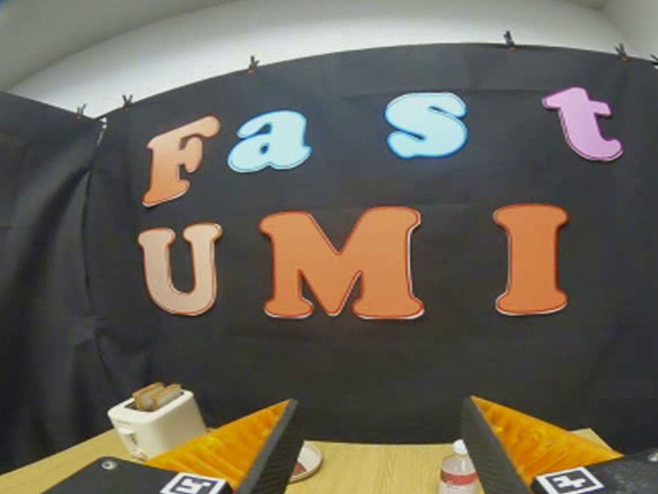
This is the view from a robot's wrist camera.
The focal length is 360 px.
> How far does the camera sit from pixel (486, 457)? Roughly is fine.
0.09 metres
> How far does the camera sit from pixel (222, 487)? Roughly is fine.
0.07 metres
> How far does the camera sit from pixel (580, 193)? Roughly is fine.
0.61 metres
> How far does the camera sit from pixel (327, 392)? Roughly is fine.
0.73 metres
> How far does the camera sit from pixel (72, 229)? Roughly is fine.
0.86 metres
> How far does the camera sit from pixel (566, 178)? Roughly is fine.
0.62 metres
